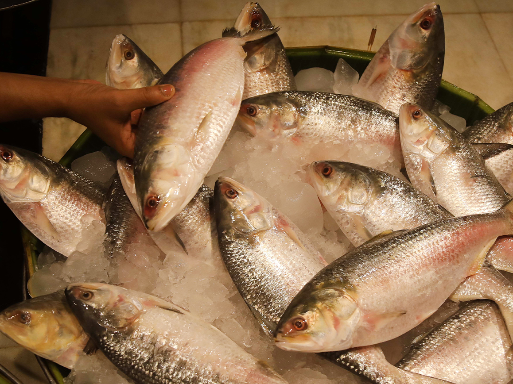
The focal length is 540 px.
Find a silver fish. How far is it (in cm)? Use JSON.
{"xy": [398, 279], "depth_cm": 68.0}
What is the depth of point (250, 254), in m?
0.720
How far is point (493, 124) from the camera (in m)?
0.928
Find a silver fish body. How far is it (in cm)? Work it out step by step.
Location: (188, 128)
Edge pixels: (145, 224), (237, 34)
Size in the image = √((237 − 145)² + (224 − 34)²) = 211 px
Physical size ≈ 28.0 cm
Depth = focal length × physical size ÷ size in the image = 540 × 28.0 ÷ 211 = 71.7 cm
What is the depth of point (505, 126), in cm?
91.7
